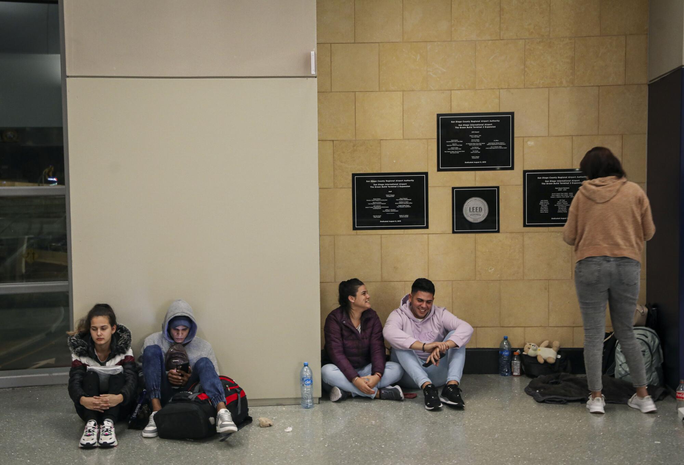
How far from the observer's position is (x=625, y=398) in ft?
14.0

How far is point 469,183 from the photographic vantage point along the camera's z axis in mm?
5180

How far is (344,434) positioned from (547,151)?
2958mm

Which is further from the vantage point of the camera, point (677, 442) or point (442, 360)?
point (442, 360)

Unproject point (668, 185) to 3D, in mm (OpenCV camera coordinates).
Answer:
(2483, -356, 4574)

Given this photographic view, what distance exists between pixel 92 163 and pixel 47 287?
145 centimetres

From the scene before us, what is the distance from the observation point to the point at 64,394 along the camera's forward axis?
4797 millimetres

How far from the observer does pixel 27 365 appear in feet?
16.6

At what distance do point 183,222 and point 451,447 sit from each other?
2354mm

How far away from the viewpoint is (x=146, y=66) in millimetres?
4238

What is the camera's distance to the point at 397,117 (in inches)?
203

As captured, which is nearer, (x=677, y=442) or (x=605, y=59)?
(x=677, y=442)

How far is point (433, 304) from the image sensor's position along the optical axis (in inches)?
194

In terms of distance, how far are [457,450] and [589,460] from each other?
2.34ft

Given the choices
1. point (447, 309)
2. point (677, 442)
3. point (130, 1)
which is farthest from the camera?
point (447, 309)

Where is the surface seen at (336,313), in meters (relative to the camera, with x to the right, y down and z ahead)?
(-0.04, 0.64, 4.73)

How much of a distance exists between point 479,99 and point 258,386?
117 inches

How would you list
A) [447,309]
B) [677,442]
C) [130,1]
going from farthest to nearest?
[447,309] > [130,1] > [677,442]

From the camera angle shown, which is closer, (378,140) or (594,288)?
(594,288)

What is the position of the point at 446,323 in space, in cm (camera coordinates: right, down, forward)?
(82, 72, 476)

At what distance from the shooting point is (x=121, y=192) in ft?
14.0

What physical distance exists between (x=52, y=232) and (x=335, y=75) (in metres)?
2.75

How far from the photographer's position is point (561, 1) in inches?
200
